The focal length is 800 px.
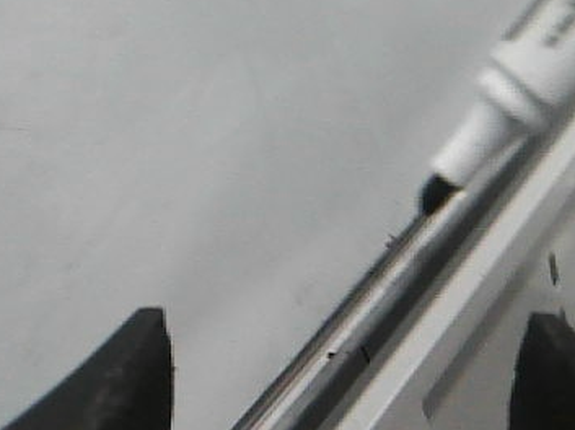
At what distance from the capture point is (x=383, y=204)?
1.001ft

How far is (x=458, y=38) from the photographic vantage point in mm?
315

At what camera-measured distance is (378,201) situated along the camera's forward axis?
302mm

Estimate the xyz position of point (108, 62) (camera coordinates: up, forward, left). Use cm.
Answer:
(4.0, 21.0, 4.6)

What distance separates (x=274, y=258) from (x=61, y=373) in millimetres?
77

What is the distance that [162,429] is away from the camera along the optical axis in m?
0.107

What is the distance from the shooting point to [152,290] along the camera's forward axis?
0.778 feet

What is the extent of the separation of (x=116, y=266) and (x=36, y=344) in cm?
2.8

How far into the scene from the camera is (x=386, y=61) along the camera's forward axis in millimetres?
287

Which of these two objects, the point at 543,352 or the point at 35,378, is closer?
the point at 543,352

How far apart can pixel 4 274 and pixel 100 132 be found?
4.2cm

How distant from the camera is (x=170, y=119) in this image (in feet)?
0.746

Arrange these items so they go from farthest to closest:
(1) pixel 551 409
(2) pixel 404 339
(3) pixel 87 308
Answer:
(2) pixel 404 339, (3) pixel 87 308, (1) pixel 551 409

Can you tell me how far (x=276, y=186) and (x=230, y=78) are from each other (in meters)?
0.041

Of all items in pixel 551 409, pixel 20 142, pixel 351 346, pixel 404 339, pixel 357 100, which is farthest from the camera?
pixel 404 339

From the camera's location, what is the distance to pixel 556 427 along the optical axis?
3.72 inches

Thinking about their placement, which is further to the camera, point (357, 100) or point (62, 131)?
point (357, 100)

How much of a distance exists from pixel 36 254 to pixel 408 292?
0.531ft

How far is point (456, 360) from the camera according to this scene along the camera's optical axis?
380 millimetres

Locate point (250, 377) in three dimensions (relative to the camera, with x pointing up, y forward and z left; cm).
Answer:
(-5.3, 27.5, 1.2)

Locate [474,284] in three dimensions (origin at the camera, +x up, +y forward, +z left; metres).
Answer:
(-0.031, 0.360, -0.084)

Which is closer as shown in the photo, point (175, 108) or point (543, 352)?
point (543, 352)

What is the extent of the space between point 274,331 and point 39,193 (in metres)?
0.102
